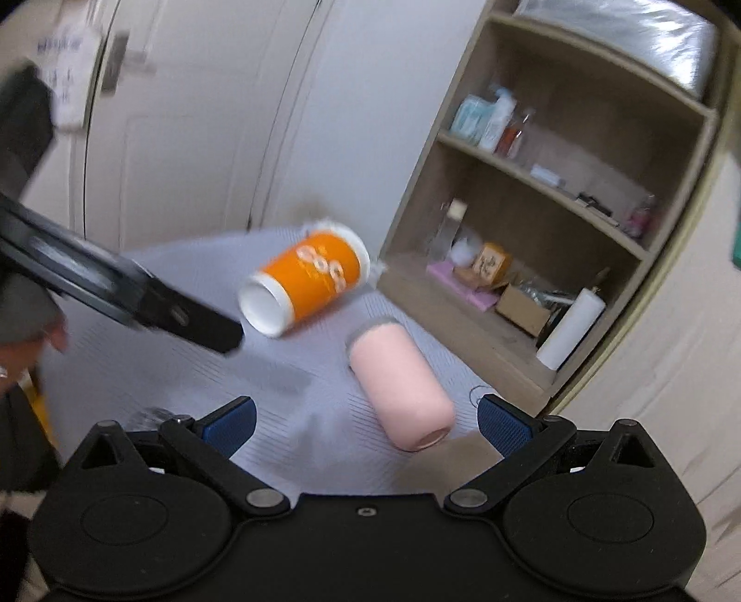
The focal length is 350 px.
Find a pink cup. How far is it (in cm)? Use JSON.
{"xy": [400, 393], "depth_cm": 27.3}
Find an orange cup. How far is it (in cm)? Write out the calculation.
Location: (305, 282)
Edge pixels: (284, 250), (323, 310)
Apparent size = sqrt((323 - 284)^2 + (310 - 250)^2) = 72 px
Physical size ≈ 7.4 cm
Distance = focal length * physical size / apparent size = 350 * 7.4 / 72 = 36.0 cm
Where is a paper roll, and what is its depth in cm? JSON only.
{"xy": [572, 329], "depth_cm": 60.3}
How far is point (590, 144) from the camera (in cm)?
63.5
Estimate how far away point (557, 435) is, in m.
0.08
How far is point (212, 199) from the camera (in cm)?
126.3
